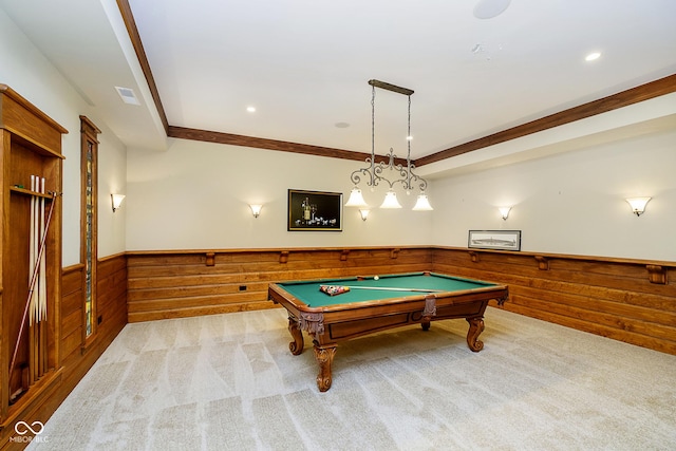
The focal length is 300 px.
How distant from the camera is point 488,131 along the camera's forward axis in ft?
15.4

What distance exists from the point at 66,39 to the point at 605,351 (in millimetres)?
5753

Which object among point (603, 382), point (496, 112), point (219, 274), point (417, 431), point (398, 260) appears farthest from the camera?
point (398, 260)

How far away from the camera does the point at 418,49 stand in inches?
102

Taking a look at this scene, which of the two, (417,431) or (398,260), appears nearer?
(417,431)

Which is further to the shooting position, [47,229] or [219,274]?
[219,274]

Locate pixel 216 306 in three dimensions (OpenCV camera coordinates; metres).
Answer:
(-1.96, 1.31, 4.75)

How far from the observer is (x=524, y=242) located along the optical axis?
4961mm

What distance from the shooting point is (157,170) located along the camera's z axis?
4.52 metres

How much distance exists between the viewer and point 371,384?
2629mm

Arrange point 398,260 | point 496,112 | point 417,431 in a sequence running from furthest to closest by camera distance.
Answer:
1. point 398,260
2. point 496,112
3. point 417,431

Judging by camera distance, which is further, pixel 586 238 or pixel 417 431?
pixel 586 238

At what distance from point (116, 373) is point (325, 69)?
3.55m

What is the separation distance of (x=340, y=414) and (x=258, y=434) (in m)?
0.60

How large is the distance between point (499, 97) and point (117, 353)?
5225 mm

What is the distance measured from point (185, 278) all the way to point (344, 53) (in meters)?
3.92

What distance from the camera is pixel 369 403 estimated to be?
2.34m

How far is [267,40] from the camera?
2.48 m

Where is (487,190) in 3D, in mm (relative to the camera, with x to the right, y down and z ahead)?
(2833, -661, 5602)

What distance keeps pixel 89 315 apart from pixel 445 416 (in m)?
3.45

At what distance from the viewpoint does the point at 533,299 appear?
4730mm

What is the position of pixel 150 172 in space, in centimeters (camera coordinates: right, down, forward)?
(-284, -80, 448)

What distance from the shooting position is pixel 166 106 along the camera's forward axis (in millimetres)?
3809
